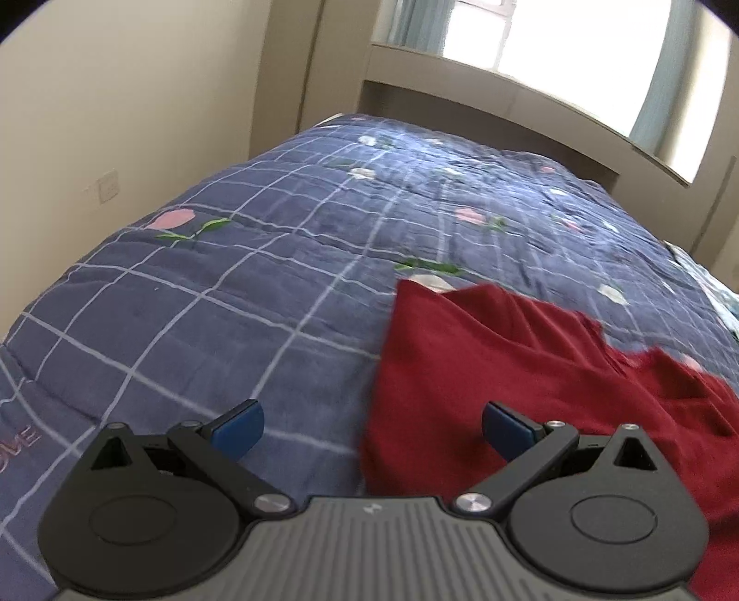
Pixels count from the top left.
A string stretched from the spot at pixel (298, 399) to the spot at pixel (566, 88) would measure 2.385 metres.
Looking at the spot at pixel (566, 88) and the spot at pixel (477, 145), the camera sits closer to the spot at pixel (477, 145).
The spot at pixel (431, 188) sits 0.492 metres from the camera.
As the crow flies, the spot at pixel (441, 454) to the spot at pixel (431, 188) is 0.437 metres.
